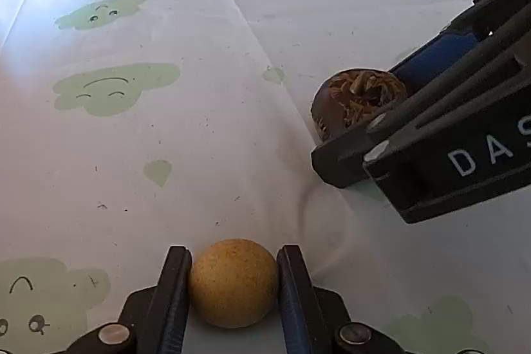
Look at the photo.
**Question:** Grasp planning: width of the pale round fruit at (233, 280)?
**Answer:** 2.5 cm.

